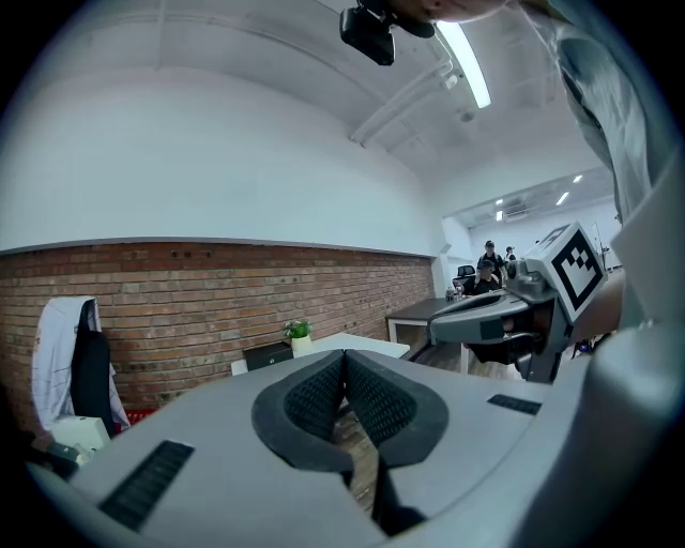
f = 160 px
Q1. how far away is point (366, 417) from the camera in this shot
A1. about 7.7 centimetres

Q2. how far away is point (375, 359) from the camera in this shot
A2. about 9.1 centimetres

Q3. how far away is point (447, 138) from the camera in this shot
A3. about 245.2 centimetres

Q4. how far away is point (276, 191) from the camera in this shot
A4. about 101.8 centimetres

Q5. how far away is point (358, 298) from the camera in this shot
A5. about 157.2 centimetres

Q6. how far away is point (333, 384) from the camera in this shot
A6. about 8.9 centimetres

